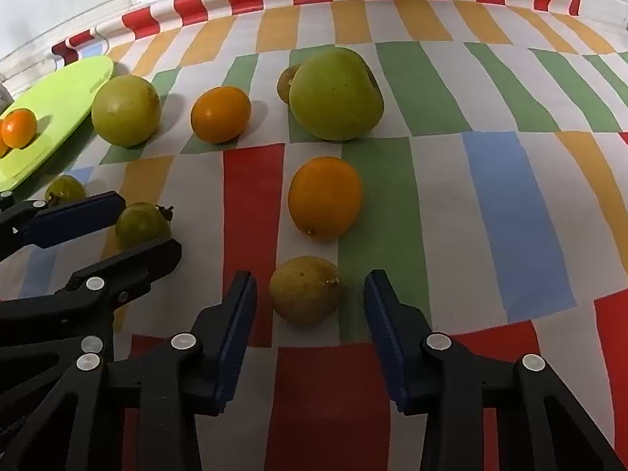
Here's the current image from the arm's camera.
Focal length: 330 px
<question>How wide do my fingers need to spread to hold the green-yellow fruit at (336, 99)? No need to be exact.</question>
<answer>0.04 m</answer>
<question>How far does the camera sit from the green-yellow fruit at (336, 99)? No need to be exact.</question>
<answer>0.15 m</answer>
